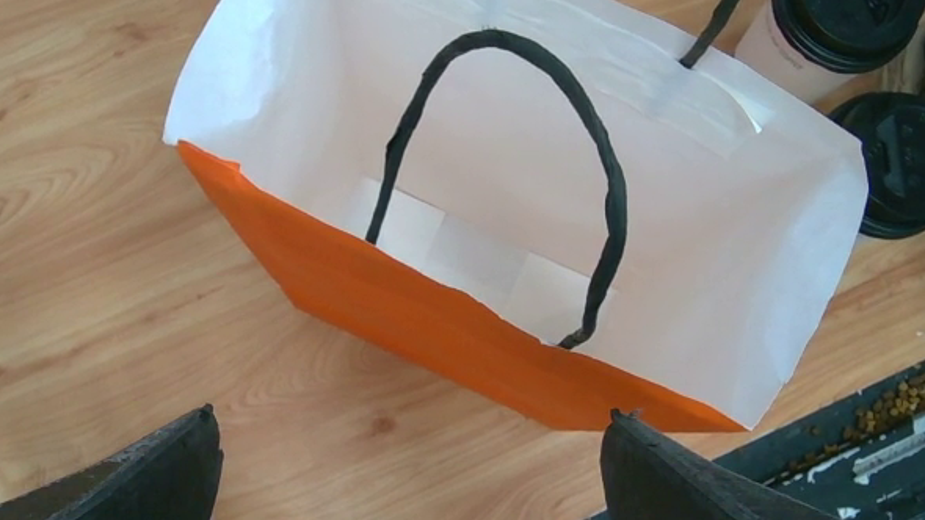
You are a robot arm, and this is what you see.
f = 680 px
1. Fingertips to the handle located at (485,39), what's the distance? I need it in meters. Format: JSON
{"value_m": 0.179}
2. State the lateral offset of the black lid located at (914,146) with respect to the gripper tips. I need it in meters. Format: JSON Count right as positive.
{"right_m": 0.289}
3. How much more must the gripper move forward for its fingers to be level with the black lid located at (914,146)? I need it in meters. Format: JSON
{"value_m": 0.254}
